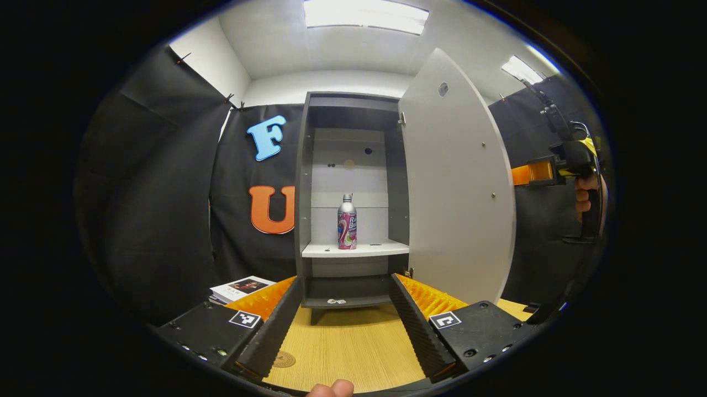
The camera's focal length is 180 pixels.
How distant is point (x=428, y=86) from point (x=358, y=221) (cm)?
The estimated distance from point (x=428, y=86) to point (x=358, y=221) is 62.0 centimeters.
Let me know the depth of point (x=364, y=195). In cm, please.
The depth of point (x=364, y=195) is 74.5 centimeters.
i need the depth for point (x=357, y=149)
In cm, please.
Point (x=357, y=149) has a depth from the camera of 77.6 centimeters.
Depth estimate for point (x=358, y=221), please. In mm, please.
The camera sees point (x=358, y=221) at a depth of 735 millimeters.
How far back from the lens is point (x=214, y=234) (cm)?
The z-distance from the camera to point (x=214, y=234) is 75.7 centimeters.
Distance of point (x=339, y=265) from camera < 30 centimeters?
No.
